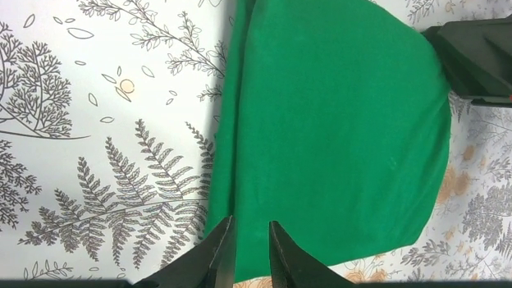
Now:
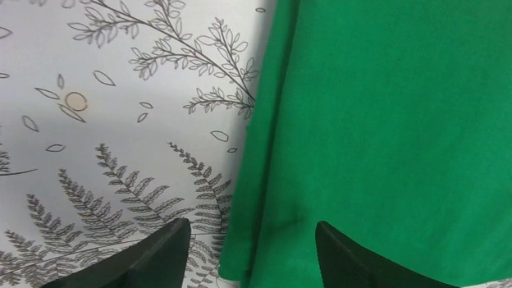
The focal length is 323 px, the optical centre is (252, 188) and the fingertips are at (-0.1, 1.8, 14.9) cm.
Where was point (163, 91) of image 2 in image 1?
[184, 84]
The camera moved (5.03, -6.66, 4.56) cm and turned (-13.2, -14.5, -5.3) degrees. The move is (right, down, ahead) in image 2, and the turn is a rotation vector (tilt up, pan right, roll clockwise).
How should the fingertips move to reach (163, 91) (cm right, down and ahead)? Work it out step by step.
In image 1: (184, 84)
Lens distortion: small
Without the rotation = (184, 84) rotated by (13.2, 14.5, 5.3) degrees = (279, -6)
Parallax in x = 279 - 163 = 116 px
Pixels from centre = 279 - 252 = 27 px
Depth = (focal length × move right - pixels from centre × move ahead) / parallax = (323 × 5.03 - 27 × 4.56) / 116 = (1624.69 - 123.12) / 116 = 1501.57 / 116 = 12.9 cm
Right of the camera = (x - centre x) × depth / focal length = (163 - 252) × 12.9 / 323 = -3.6 cm
Down from the camera = (y - centre y) × depth / focal length = (91 - 188) × 12.9 / 323 = -3.9 cm
From the fingertips = (right, down, depth) - fingertips = (-3.6, -3.9, 12.9) - (-0.1, 1.8, 14.9) = (-3.5, -5.7, -2.0) cm
Would the fingertips close on that exact spot? no
